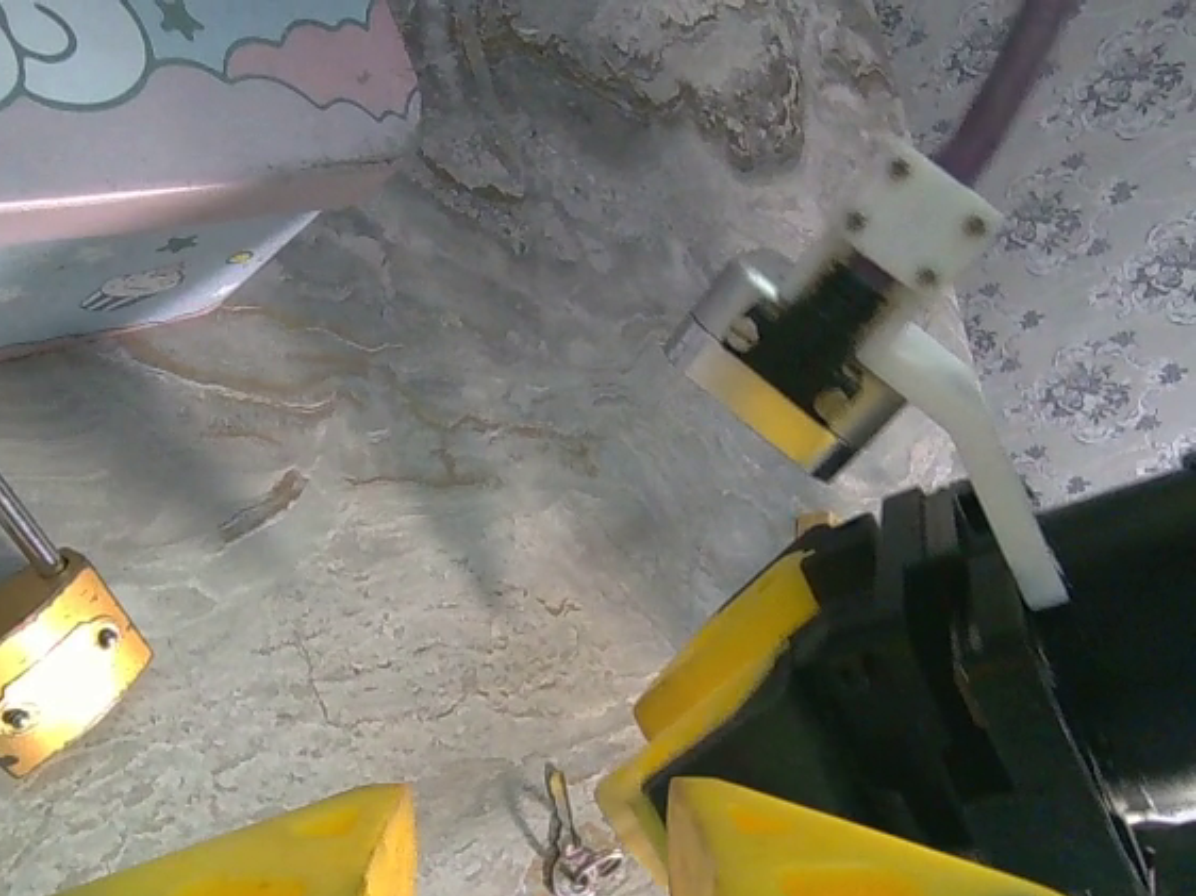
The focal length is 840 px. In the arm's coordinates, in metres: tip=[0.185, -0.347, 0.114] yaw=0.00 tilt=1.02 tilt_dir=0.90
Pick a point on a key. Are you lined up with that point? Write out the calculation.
Key: pixel (569, 841)
Going straight down, the gripper lands at: (164, 787)
Offset right in the image ~ 0.111 m
Offset up in the image ~ -0.018 m
Image right, in the arm's axes = (cos(yaw), sin(yaw)) = (cos(0.00), sin(0.00)) = (1.000, 0.000)
Image up, in the arm's axes = (-sin(yaw), cos(yaw)) = (0.000, 1.000)
Move = offset right * image right + offset up * image up = 0.111 * (1.000, 0.000) + (-0.018) * (0.000, 1.000) = (0.111, -0.018) m
New position = tip + move = (0.185, -0.347) + (0.111, -0.018) = (0.296, -0.365) m
Length of the move = sqrt(0.111**2 + (-0.018)**2) = 0.112 m
Lined up (within 0.02 m)? 0.112 >= 0.02, so no
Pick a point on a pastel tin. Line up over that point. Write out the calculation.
Pastel tin: pixel (92, 128)
Going straight down, the gripper lands at: (164, 787)
Offset right in the image ~ -0.050 m
Offset up in the image ~ 0.075 m
Image right, in the arm's axes = (cos(yaw), sin(yaw)) = (cos(0.00), sin(0.00)) = (1.000, 0.000)
Image up, in the arm's axes = (-sin(yaw), cos(yaw)) = (0.000, 1.000)
Move = offset right * image right + offset up * image up = -0.050 * (1.000, 0.000) + 0.075 * (0.000, 1.000) = (-0.050, 0.075) m
New position = tip + move = (0.185, -0.347) + (-0.050, 0.075) = (0.135, -0.272) m
Length of the move = sqrt((-0.050)**2 + 0.075**2) = 0.090 m
Lined up before moving (within 0.02 m)? 0.090 >= 0.02, so no
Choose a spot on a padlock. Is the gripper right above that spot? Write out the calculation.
Padlock: pixel (32, 667)
Going straight down, the gripper lands at: (164, 787)
Offset right in the image ~ -0.031 m
Offset up in the image ~ 0.019 m
Image right, in the arm's axes = (cos(yaw), sin(yaw)) = (cos(0.00), sin(0.00)) = (1.000, 0.000)
Image up, in the arm's axes = (-sin(yaw), cos(yaw)) = (0.000, 1.000)
Move = offset right * image right + offset up * image up = -0.031 * (1.000, 0.000) + 0.019 * (0.000, 1.000) = (-0.031, 0.019) m
New position = tip + move = (0.185, -0.347) + (-0.031, 0.019) = (0.154, -0.328) m
Length of the move = sqrt((-0.031)**2 + 0.019**2) = 0.036 m
Lined up (within 0.02 m)? 0.036 >= 0.02, so no
